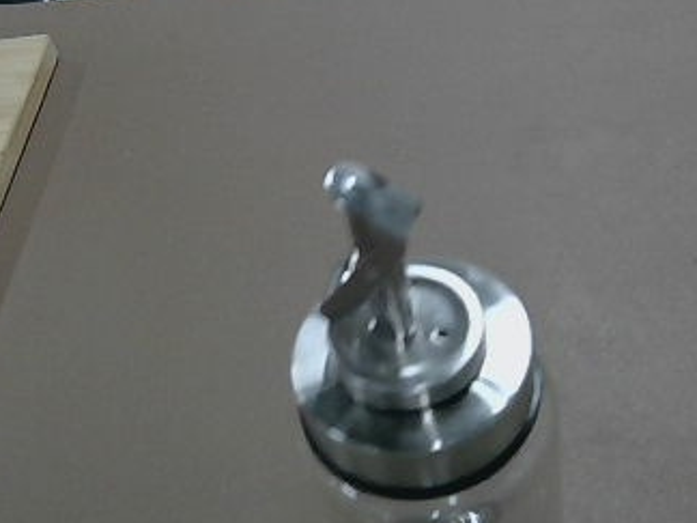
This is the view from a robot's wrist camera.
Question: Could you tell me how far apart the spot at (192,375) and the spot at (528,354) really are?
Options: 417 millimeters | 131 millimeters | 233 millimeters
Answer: 233 millimeters

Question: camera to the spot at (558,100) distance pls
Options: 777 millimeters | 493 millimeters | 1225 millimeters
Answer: 493 millimeters

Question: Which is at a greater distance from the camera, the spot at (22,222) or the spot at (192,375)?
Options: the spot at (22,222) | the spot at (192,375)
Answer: the spot at (22,222)

